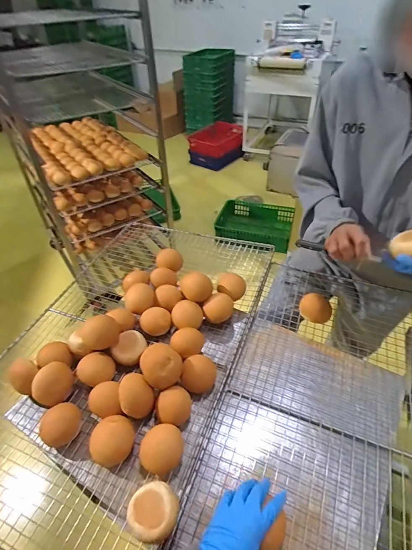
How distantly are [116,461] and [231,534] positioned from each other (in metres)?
0.254

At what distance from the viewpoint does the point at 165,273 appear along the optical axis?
926 mm

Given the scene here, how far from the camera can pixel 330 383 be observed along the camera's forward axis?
70.0 cm

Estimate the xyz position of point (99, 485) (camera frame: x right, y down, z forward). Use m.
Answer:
(-0.189, 0.372, 0.569)

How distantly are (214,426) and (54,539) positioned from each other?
12.22 inches

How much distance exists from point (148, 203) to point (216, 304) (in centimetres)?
119.0

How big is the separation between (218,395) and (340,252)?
1.281 ft

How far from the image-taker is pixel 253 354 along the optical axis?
0.752m

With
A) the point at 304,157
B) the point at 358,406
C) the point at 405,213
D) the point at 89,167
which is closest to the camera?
the point at 358,406

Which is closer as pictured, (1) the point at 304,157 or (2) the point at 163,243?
(1) the point at 304,157

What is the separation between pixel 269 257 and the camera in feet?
3.177

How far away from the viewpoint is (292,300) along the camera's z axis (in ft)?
2.887

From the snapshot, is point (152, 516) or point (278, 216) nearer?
point (152, 516)

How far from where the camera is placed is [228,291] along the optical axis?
84.6cm

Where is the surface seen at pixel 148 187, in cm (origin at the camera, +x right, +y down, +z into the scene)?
(-32.1, -49.2, 180.4)

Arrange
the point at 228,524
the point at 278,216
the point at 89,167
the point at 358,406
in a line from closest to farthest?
the point at 228,524 < the point at 358,406 < the point at 89,167 < the point at 278,216

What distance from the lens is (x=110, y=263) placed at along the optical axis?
1893 mm

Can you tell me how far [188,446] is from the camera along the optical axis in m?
0.612

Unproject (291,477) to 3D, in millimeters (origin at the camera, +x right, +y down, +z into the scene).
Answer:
(150, 356, 568)

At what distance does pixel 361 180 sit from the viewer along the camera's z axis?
31.04 inches

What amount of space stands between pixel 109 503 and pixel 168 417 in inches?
6.42

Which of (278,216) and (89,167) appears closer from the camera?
(89,167)

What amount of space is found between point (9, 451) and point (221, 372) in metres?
0.440
